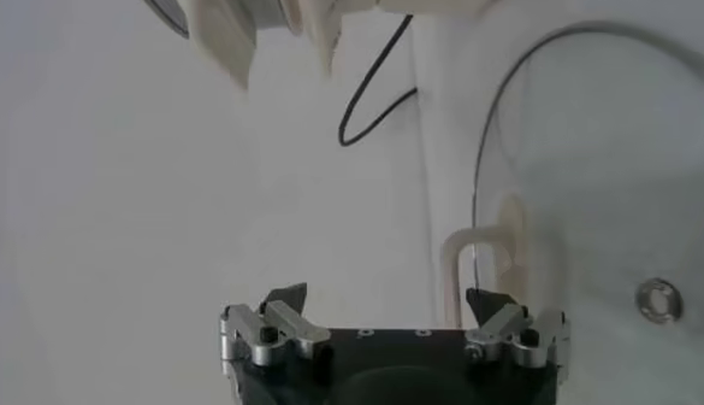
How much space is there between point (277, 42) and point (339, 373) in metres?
0.528

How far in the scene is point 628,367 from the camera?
0.171m

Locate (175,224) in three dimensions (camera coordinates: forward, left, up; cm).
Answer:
(55.4, 24.4, -3.1)

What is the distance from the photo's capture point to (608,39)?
165mm

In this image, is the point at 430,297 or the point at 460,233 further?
the point at 430,297

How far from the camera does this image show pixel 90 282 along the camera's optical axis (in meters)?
0.553

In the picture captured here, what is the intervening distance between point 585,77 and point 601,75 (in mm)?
10

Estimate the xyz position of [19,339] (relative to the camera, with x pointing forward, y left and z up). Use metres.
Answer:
(0.554, 0.452, -0.186)

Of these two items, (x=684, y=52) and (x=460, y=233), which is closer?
(x=684, y=52)

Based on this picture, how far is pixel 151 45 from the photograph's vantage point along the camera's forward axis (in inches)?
22.01

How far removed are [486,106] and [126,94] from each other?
0.492 m

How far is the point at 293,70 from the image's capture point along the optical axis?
22.51 inches

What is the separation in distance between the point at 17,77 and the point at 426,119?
571mm

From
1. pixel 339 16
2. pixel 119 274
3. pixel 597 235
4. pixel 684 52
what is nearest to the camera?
pixel 684 52

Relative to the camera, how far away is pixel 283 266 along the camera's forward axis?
1.836 ft

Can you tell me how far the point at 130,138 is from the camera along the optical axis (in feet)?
1.818

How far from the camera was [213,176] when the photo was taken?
0.559m

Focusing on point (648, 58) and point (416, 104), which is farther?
point (416, 104)

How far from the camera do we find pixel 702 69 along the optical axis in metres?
0.124

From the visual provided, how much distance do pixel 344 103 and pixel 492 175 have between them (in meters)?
0.322

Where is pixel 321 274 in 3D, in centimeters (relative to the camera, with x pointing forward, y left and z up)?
(56.3, 4.2, -10.1)

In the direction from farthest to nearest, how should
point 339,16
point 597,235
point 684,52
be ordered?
point 339,16 > point 597,235 > point 684,52

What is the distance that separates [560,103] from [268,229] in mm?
433
